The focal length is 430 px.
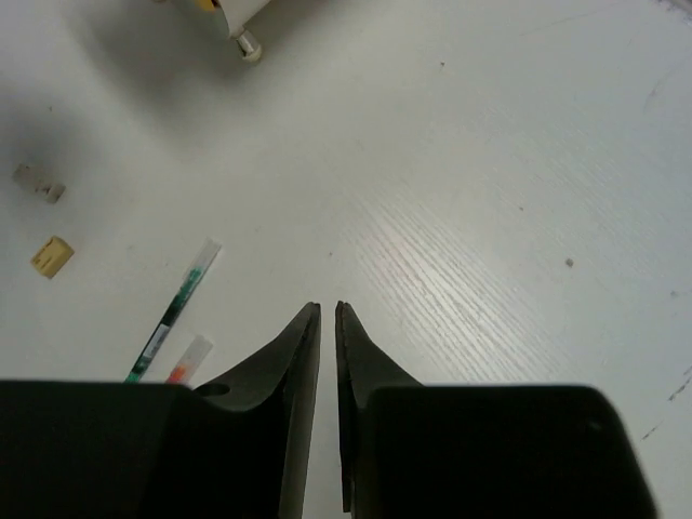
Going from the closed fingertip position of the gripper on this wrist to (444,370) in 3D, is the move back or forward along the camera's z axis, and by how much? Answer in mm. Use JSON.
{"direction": "forward", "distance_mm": 170}

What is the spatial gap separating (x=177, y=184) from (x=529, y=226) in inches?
12.40

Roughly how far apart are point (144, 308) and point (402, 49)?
1.101ft

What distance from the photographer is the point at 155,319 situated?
0.369 meters

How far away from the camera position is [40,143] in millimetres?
441

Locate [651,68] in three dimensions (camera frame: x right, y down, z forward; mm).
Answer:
(256, -165, 351)

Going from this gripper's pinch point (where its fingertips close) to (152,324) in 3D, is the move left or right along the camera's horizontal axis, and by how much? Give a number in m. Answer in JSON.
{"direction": "left", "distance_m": 0.162}

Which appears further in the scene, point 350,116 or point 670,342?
point 350,116

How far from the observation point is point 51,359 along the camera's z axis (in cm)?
37.6

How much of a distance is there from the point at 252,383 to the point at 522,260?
29.6 centimetres

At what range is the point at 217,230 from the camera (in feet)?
1.247

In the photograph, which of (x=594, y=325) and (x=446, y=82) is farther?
(x=446, y=82)

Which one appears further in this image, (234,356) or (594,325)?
(234,356)

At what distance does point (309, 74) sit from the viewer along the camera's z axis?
0.406 meters

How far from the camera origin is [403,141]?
0.372m

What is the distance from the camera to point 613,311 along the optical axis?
31.0 cm

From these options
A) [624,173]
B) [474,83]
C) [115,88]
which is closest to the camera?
[624,173]

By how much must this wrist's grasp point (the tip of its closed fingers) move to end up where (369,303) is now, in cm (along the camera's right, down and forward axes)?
(2.5, 1.3, 19.2)

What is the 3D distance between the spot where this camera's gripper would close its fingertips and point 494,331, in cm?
21.1

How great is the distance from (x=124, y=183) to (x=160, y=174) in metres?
0.038

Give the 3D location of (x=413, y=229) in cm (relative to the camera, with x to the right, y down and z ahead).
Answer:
(5.5, -3.0, 35.0)

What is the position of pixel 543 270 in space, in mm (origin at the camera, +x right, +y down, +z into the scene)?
(152, 4, 325)

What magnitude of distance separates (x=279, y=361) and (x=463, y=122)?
331 millimetres

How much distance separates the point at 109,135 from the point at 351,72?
0.253 metres

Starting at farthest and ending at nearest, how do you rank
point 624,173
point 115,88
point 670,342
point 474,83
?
1. point 115,88
2. point 474,83
3. point 624,173
4. point 670,342

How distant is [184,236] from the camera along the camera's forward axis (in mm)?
384

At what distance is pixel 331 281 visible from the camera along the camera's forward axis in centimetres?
35.1
